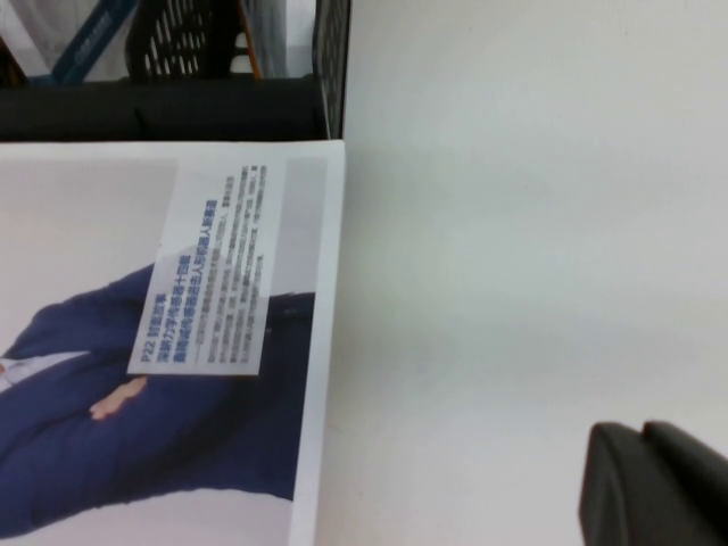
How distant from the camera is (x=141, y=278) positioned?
28.7cm

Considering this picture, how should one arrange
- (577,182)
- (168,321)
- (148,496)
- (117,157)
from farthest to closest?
(577,182) → (117,157) → (168,321) → (148,496)

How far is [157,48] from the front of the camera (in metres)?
0.342

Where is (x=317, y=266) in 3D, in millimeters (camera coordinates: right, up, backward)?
(-18, 9, -287)

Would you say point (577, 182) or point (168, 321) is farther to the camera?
point (577, 182)

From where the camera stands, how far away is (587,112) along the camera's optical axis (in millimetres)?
409

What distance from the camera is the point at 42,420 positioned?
0.838 ft

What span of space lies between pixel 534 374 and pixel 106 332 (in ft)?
0.622

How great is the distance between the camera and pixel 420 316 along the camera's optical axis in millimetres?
343

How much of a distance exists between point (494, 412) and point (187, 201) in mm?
168

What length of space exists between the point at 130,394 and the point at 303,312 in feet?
0.235

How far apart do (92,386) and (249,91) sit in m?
0.141

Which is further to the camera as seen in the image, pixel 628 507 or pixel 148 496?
pixel 148 496

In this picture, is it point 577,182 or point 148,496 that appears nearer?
point 148,496

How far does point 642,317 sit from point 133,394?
23.5 cm

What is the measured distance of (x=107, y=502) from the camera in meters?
0.239

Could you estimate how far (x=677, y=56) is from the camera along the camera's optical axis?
0.430 m

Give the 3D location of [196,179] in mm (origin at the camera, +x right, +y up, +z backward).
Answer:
(-75, 49, -313)

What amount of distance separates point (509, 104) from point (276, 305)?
8.63 inches

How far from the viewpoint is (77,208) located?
12.12 inches

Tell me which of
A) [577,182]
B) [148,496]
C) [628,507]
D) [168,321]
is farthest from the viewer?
[577,182]

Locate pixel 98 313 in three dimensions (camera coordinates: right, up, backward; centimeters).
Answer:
(-10.6, -1.0, -27.9)

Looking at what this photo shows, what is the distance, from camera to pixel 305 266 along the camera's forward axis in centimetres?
28.7
